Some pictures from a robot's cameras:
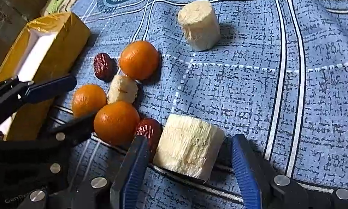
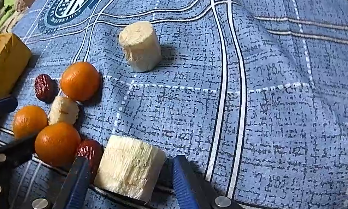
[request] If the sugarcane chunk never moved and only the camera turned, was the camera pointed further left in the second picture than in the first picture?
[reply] no
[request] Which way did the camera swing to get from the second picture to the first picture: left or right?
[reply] left
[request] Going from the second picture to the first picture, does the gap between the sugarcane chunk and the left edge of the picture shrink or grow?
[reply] grow
